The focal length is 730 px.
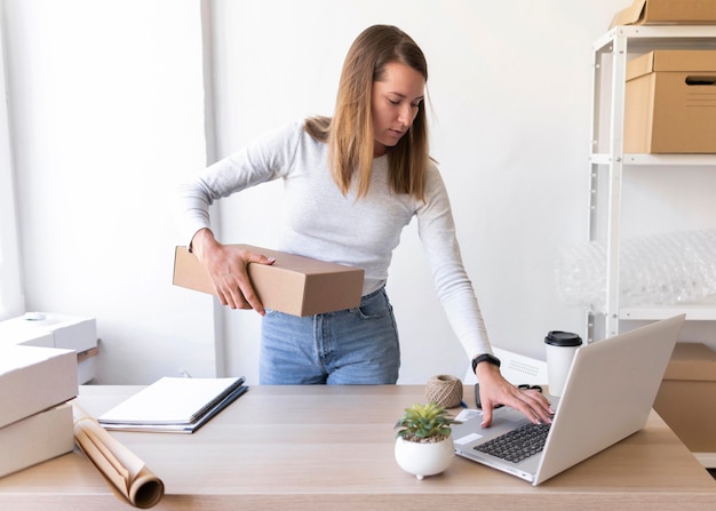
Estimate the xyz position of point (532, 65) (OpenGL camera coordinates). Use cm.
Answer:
(61, 66, -255)

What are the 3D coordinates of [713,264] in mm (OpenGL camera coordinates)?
(1139, -29, -2336)

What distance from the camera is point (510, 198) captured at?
103 inches

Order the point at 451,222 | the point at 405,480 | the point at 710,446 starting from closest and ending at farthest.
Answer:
the point at 405,480 < the point at 451,222 < the point at 710,446

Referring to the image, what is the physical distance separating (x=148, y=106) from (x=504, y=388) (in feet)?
5.77

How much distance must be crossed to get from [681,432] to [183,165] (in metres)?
1.93

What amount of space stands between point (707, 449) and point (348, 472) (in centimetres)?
173

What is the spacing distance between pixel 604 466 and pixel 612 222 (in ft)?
3.91

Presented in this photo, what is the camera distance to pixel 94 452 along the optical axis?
1226 millimetres

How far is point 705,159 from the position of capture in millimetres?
2215

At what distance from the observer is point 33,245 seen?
2713mm

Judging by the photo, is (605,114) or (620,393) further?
(605,114)

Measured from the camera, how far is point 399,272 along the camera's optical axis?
2.67 metres

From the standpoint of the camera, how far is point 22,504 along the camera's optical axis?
1133 millimetres

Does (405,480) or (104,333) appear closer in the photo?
(405,480)

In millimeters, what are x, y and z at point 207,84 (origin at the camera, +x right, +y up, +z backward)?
(-539, 614, -2607)

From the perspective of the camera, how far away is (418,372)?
2732mm

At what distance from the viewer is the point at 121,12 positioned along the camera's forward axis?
2.54 m

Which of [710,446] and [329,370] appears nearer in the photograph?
[329,370]

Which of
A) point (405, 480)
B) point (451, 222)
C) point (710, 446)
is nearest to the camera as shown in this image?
point (405, 480)

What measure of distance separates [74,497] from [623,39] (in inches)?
75.2

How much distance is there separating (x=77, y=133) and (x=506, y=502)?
213 centimetres

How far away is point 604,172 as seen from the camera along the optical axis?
2600 mm
